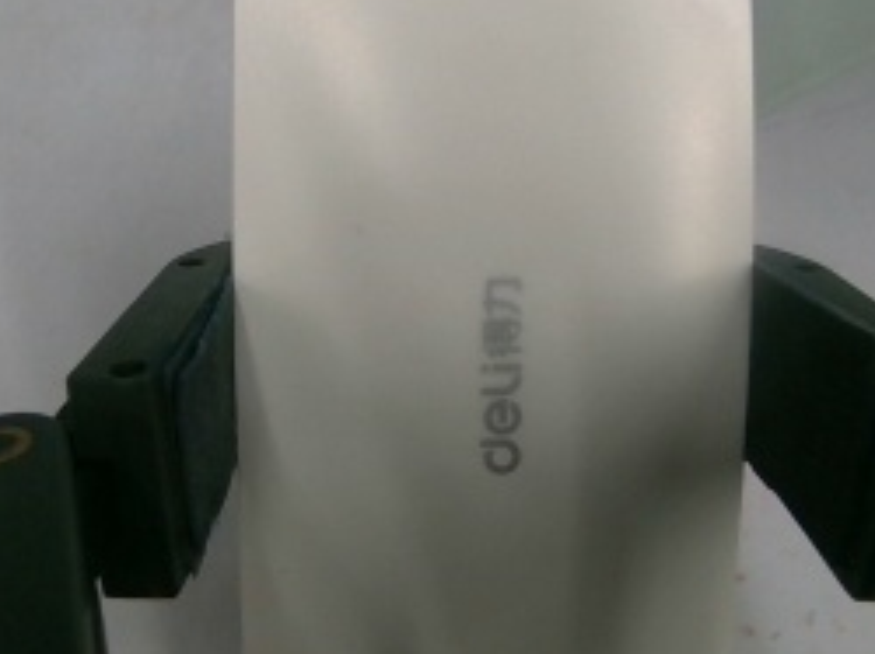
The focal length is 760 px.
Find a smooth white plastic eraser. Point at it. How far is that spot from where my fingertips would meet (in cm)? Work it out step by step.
Where the fingertips would meet: at (485, 316), depth ≈ 11.2 cm
Smooth white plastic eraser: at (495, 22), depth ≈ 8.5 cm
Ahead = object depth − fingertip depth = 8.5 − 11.2 = -2.7 cm
Right of the fingertips ≈ -0.1 cm
Down from the fingertips ≈ -3.4 cm
Total distance = √(ahead² + right² + down²) = √((-2.7)² + (-0.1)² + (-3.4)²) = 4.3 cm
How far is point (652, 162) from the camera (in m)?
0.086
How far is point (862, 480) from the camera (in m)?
0.074
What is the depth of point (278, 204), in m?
0.085
